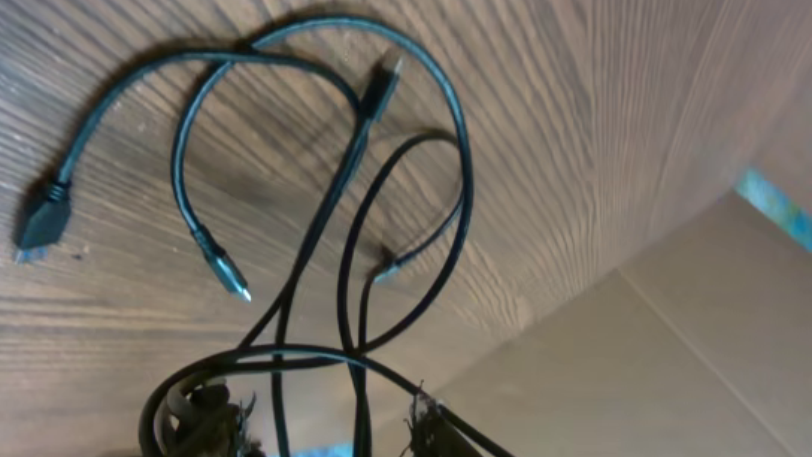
Input: Relative to the hand, does the blue-lit USB plug at (x=47, y=208) fall on the left or right? Use a full sentence.
Output: In the photo, the blue-lit USB plug at (x=47, y=208) is found to the left of the gripper.
Input: How far is the blue-lit USB plug at (x=47, y=208) beyond where the jaws currently end, along the gripper axis? (in cm) Use a full sentence.
Output: The blue-lit USB plug at (x=47, y=208) lies ahead of the gripper tips, along the gripper axis, by 9.8 cm.
Input: For the blue-lit USB plug at (x=47, y=208), give the up-or-down offset from the gripper's boresight in the wrist image. (in cm) Use a full sentence.
Output: Relative to where the jaws point in the wrist view, the blue-lit USB plug at (x=47, y=208) is 1.0 cm up.
